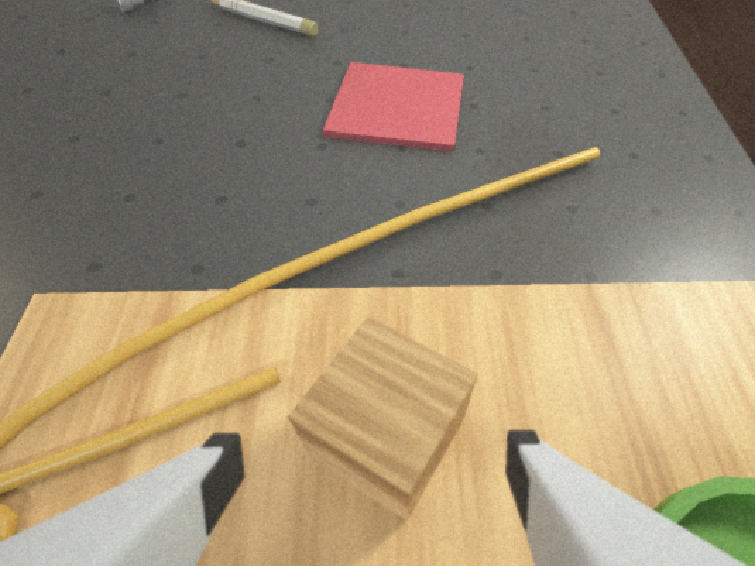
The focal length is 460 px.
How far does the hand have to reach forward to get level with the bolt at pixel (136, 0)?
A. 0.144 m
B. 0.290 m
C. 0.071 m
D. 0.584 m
B
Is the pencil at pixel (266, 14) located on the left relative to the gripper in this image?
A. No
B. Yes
B
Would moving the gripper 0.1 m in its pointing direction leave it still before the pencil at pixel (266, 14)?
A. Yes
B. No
A
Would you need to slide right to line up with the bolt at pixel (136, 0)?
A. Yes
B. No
B
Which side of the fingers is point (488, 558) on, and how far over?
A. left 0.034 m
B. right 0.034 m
B
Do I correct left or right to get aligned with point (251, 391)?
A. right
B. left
B
